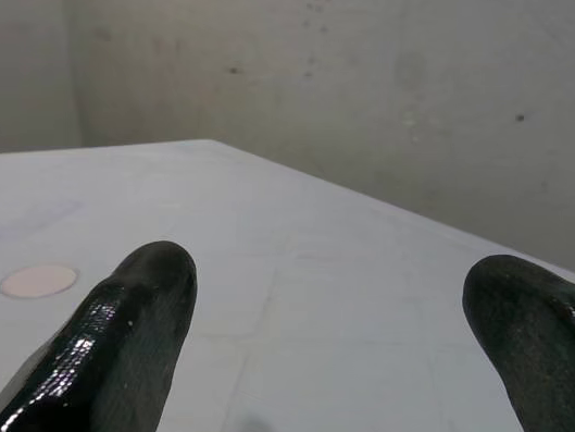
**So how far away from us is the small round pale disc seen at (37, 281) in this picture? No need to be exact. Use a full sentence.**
The camera is separated from the small round pale disc seen at (37, 281) by 13 in.

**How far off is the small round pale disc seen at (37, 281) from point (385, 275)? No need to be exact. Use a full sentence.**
The distance separating point (385, 275) and the small round pale disc seen at (37, 281) is roughly 11 in.

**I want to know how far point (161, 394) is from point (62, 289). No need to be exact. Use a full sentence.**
In the real scene, point (161, 394) and point (62, 289) are separated by 11 in, point to point.

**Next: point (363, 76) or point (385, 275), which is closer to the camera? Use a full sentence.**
In the comparison between point (363, 76) and point (385, 275), the closer to the camera is point (385, 275).

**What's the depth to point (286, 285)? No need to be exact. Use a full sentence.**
Looking through the camera, point (286, 285) is about 13 in away.

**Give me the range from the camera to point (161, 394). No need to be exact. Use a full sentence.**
Point (161, 394) appears at a camera distance of 3 in.

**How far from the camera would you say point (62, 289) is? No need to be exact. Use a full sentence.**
From where the picture was taken, point (62, 289) is about 13 in away.

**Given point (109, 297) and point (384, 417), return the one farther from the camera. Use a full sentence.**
Comparing how far point (109, 297) and point (384, 417) are from the camera, the farther is point (384, 417).

